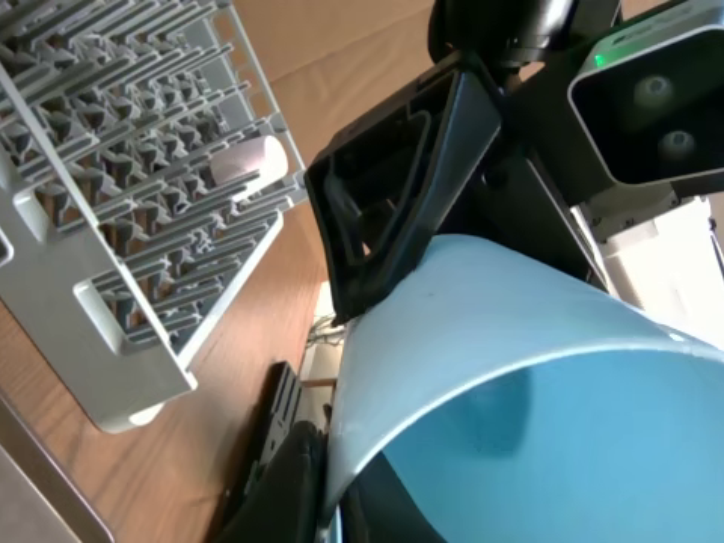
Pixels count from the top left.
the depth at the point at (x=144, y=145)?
52.5 cm
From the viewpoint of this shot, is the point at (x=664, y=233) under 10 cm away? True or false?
false
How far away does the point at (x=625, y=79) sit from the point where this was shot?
14.8 cm
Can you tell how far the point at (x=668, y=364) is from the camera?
9.2 cm
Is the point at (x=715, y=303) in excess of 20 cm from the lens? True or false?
true
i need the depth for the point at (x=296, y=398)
70.3 cm
